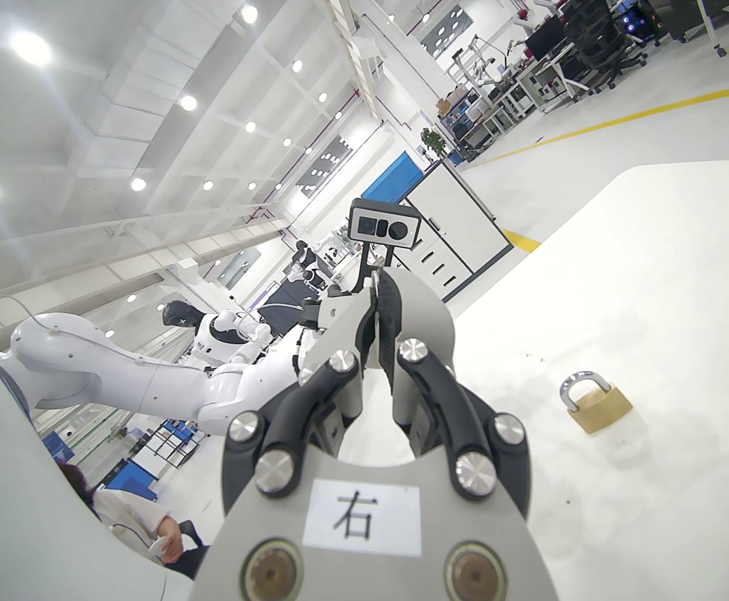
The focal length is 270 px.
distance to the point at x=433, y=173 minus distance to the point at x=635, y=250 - 1.61 m
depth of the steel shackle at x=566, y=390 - 0.23 m
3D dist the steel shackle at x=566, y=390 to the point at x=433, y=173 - 1.95 m
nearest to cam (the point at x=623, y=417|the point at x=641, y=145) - The point at x=623, y=417
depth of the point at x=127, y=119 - 2.77 m
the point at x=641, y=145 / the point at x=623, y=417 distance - 2.53 m
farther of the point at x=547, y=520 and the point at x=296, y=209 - The point at x=296, y=209
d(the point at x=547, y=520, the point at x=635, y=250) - 0.32 m
